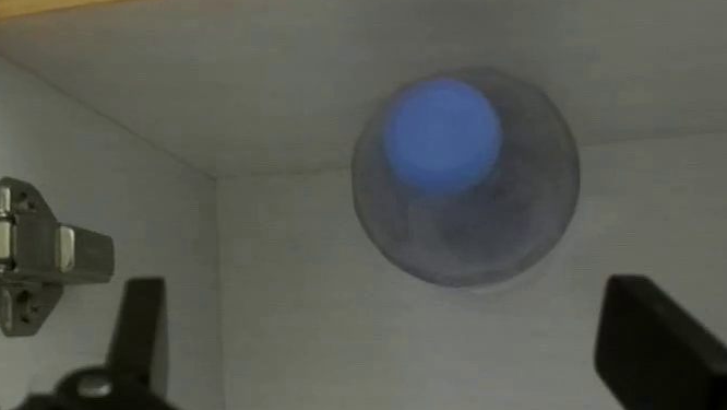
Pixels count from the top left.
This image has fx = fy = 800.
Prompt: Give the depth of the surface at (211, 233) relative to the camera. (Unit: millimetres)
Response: The depth is 471 mm.

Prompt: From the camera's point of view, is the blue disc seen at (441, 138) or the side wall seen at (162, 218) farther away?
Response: I think the side wall.

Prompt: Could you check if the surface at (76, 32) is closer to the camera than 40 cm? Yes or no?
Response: Yes

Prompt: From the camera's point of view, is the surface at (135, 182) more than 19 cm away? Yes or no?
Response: Yes

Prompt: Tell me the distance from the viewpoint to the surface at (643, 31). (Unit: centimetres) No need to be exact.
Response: Its depth is about 29 cm.

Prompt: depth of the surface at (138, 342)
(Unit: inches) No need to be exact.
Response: Looks like 5 in.

